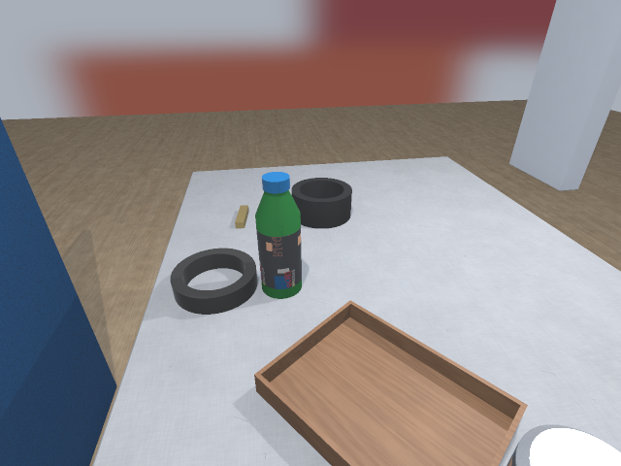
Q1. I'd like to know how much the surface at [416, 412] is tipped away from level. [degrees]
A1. 0 degrees

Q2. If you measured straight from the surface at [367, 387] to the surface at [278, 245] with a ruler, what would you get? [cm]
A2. 17.0 centimeters

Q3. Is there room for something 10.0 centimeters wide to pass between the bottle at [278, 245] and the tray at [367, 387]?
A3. no

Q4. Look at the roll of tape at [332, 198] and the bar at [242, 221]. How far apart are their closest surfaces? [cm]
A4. 7.7 centimeters

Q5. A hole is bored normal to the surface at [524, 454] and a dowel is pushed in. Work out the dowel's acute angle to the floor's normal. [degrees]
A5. 44 degrees

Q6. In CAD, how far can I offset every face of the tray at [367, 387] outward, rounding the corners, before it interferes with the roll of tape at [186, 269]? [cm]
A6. 10.5 centimeters

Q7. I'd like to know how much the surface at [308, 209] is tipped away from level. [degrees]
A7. 90 degrees

